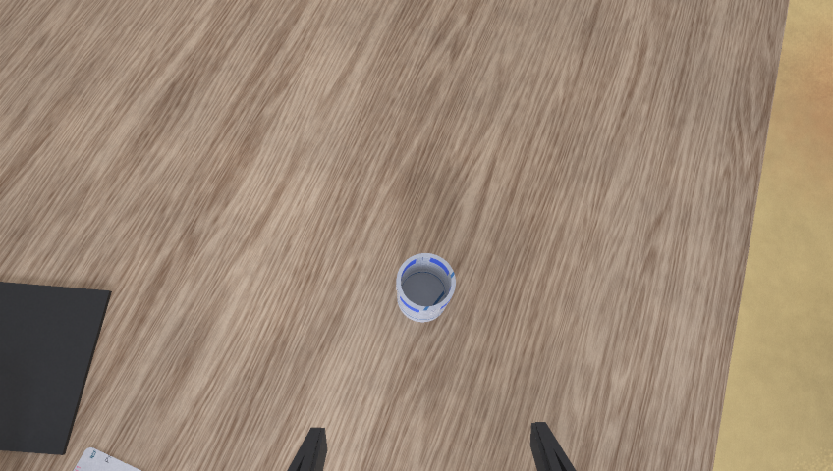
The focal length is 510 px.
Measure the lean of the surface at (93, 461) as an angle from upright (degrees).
90
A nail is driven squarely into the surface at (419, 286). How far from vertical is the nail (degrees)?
0
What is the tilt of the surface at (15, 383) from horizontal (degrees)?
0
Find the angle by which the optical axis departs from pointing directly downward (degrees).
20
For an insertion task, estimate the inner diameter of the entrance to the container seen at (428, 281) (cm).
2.9
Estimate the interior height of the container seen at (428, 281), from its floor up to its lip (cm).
3.3
